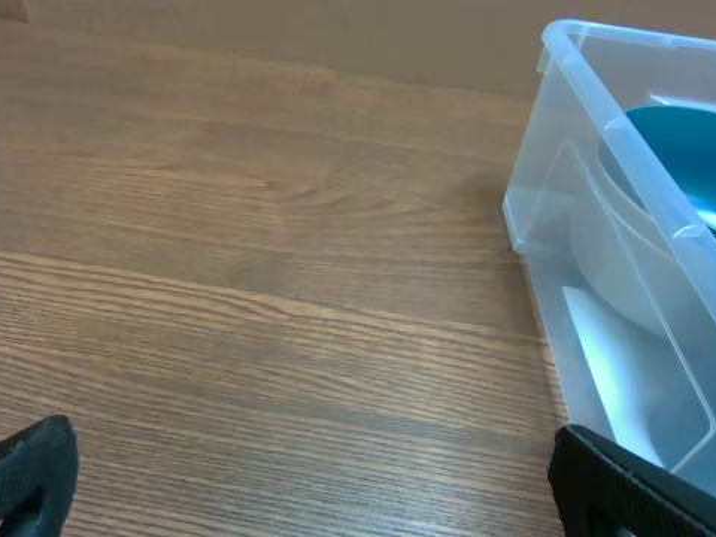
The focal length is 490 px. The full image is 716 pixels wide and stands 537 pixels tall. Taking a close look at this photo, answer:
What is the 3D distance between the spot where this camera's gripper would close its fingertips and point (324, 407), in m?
0.164

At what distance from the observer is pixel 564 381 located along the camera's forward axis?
0.290 m

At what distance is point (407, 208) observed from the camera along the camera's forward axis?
392 mm

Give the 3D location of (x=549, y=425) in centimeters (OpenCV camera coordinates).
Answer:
(10.3, 8.5, 26.9)

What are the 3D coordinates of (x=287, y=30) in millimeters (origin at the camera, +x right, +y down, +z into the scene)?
(-82, -272, 548)

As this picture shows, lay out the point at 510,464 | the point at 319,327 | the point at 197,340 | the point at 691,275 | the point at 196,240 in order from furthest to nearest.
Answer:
the point at 196,240, the point at 319,327, the point at 197,340, the point at 510,464, the point at 691,275

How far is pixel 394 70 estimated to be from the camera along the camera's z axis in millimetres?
577

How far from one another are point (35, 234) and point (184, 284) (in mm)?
112

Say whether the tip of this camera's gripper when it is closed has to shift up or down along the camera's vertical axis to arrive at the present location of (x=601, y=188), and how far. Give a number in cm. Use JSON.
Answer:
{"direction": "up", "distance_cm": 7.5}

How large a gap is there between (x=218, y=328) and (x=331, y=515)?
12.0cm

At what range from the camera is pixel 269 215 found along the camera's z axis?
359 mm

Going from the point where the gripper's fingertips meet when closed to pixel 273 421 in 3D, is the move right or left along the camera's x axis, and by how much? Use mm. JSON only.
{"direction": "left", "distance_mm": 34}

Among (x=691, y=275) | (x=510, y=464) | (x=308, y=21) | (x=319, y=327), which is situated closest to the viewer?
(x=691, y=275)

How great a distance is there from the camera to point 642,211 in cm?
21.1

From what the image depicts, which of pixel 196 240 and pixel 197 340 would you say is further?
pixel 196 240

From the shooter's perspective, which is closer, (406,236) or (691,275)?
(691,275)

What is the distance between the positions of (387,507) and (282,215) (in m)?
0.216

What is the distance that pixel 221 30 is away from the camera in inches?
21.72

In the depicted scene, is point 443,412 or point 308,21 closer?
point 443,412

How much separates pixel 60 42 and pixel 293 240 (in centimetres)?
42.2

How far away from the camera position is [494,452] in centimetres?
25.2

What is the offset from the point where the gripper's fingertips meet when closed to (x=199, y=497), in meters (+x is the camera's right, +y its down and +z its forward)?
(-0.062, 0.068, 0.116)

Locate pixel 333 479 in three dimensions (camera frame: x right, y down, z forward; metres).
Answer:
(-0.012, 0.100, 0.227)

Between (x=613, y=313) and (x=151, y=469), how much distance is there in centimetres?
29.0

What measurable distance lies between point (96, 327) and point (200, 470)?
10.7 cm

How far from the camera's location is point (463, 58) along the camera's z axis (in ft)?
1.852

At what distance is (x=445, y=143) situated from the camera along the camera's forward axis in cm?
47.9
